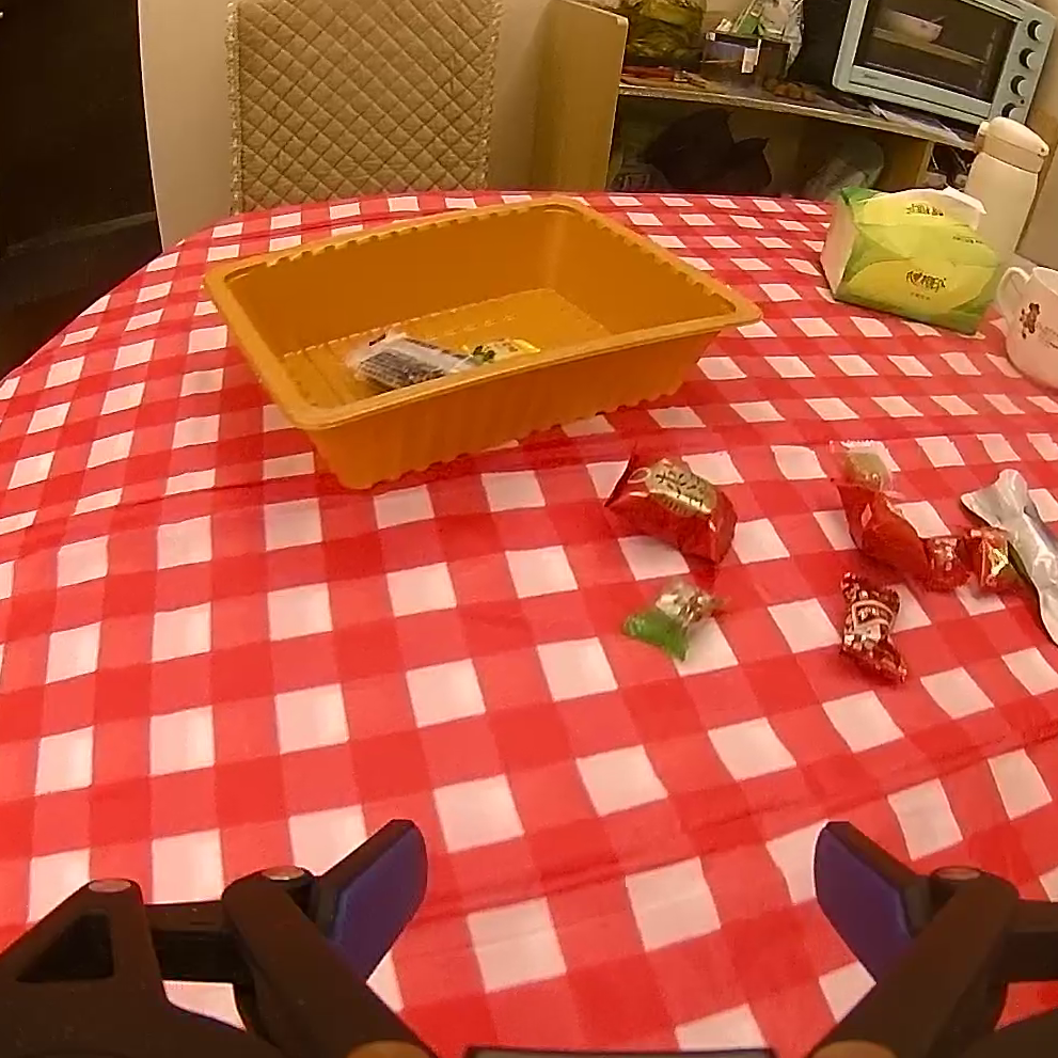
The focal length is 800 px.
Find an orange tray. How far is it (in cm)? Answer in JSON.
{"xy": [644, 377], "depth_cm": 43.4}
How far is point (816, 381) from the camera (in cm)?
50.8
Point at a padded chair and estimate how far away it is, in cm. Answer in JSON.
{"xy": [366, 89], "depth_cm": 97.0}
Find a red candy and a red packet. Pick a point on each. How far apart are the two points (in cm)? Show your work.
Red candy: pixel (870, 628), depth ≈ 34.3 cm
Red packet: pixel (673, 502), depth ≈ 35.9 cm
Gap in the image plane ≈ 10.5 cm
Depth gap = 35.9 - 34.3 = 1.6 cm
Straight-line distance = sqrt(gap in the image plane^2 + depth gap^2) = sqrt(10.5^2 + 1.6^2) = 10.6 cm
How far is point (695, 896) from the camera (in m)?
0.265
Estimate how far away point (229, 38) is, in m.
0.812
